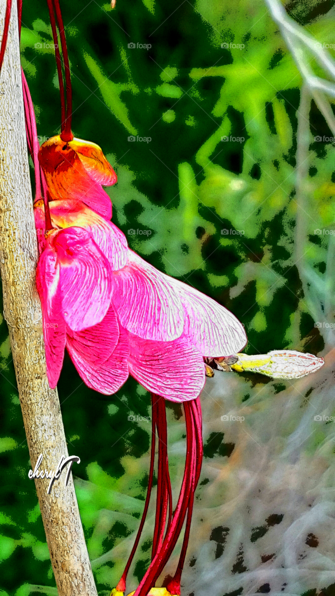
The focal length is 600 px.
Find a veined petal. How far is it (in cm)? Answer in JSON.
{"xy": [51, 313], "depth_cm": 10.2}
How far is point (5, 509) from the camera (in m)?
0.144
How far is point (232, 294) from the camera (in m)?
0.147
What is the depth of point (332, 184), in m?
0.148
